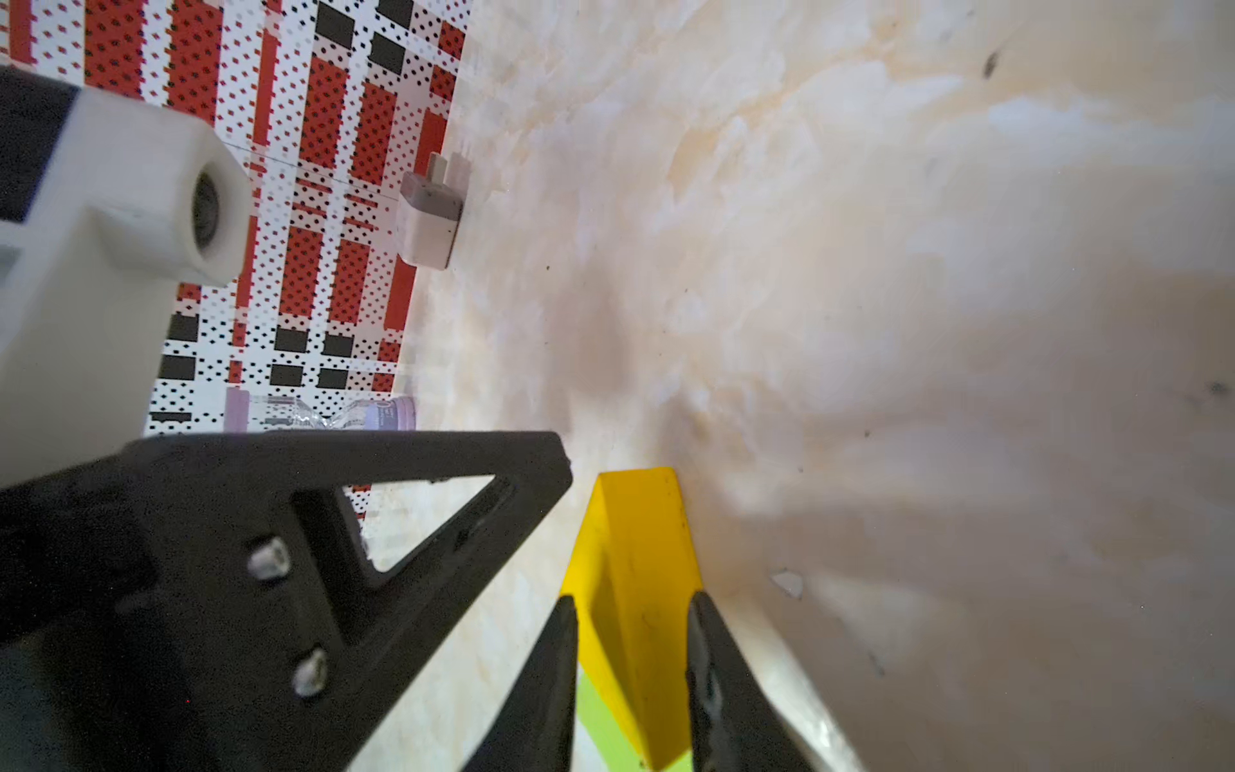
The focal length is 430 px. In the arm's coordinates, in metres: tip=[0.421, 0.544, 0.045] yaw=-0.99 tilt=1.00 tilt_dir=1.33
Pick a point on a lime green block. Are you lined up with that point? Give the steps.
Lime green block: pixel (602, 722)
Spot straight below the gripper: (622, 627)
Error right in the picture ≈ -0.013 m
Error up in the picture ≈ -0.023 m
Picture right, in the arm's axes = (cos(yaw), sin(yaw)) = (cos(-0.99), sin(-0.99)) = (0.549, -0.836)
Picture up, in the arm's axes = (-sin(yaw), cos(yaw)) = (0.836, 0.549)
Move = error right · picture right + error up · picture up = -0.013 · (0.549, -0.836) + (-0.023) · (0.836, 0.549) = (-0.026, -0.002) m
New position = tip + move = (0.421, 0.544) + (-0.026, -0.002) = (0.395, 0.542) m
Distance to move = √((-0.026)² + (-0.002)²) = 0.026 m
Lined up (within 0.02 m)? 0.026 ≥ 0.02, so no
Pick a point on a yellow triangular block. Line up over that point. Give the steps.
Yellow triangular block: pixel (635, 534)
Spot straight below the gripper: (622, 627)
Error right in the picture ≈ -0.002 m
Error up in the picture ≈ 0.018 m
Picture right, in the arm's axes = (cos(yaw), sin(yaw)) = (cos(-0.99), sin(-0.99)) = (0.549, -0.836)
Picture up, in the arm's axes = (-sin(yaw), cos(yaw)) = (0.836, 0.549)
Move = error right · picture right + error up · picture up = -0.002 · (0.549, -0.836) + 0.018 · (0.836, 0.549) = (0.014, 0.012) m
New position = tip + move = (0.421, 0.544) + (0.014, 0.012) = (0.435, 0.556) m
Distance to move = √(0.014² + 0.012²) = 0.018 m
Lined up already (within 0.02 m)? 0.018 < 0.02, so yes
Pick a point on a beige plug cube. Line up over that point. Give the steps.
Beige plug cube: pixel (431, 214)
Spot straight below the gripper: (622, 627)
Error right in the picture ≈ -0.169 m
Error up in the picture ≈ 0.169 m
Picture right, in the arm's axes = (cos(yaw), sin(yaw)) = (cos(-0.99), sin(-0.99)) = (0.549, -0.836)
Picture up, in the arm's axes = (-sin(yaw), cos(yaw)) = (0.836, 0.549)
Move = error right · picture right + error up · picture up = -0.169 · (0.549, -0.836) + 0.169 · (0.836, 0.549) = (0.049, 0.234) m
New position = tip + move = (0.421, 0.544) + (0.049, 0.234) = (0.470, 0.778) m
Distance to move = √(0.049² + 0.234²) = 0.239 m
Lined up already (within 0.02 m)? 0.239 ≥ 0.02, so no
